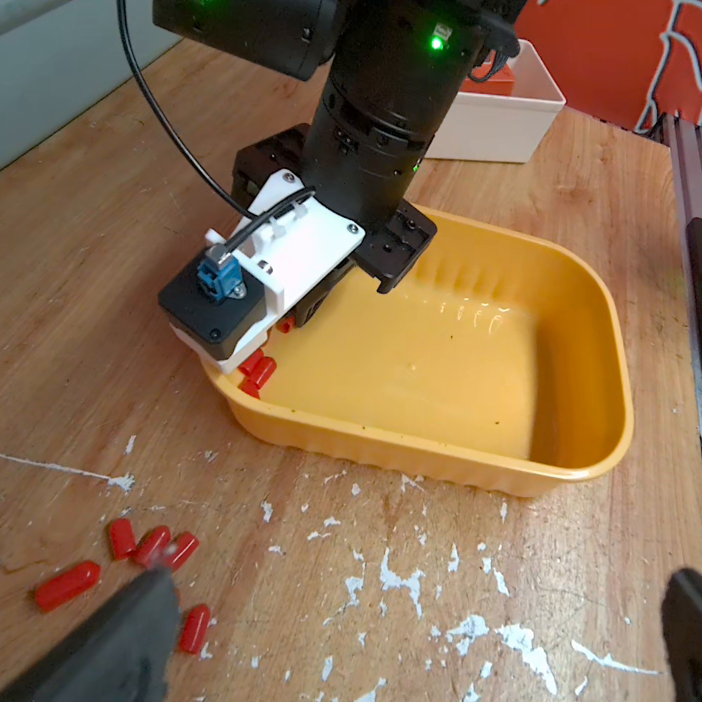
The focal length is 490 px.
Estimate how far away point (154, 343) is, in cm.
31.2
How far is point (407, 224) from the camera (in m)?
0.274
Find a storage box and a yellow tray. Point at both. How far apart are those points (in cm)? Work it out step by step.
Storage box: pixel (494, 128), depth ≈ 47.5 cm
Yellow tray: pixel (460, 377), depth ≈ 34.8 cm
Gap in the image plane ≈ 21.5 cm
Depth gap = 47.5 − 34.8 = 12.7 cm
Straight-line distance = √(gap in the image plane² + depth gap²) = √(21.5² + 12.7²) = 25.0 cm
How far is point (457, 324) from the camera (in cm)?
37.4
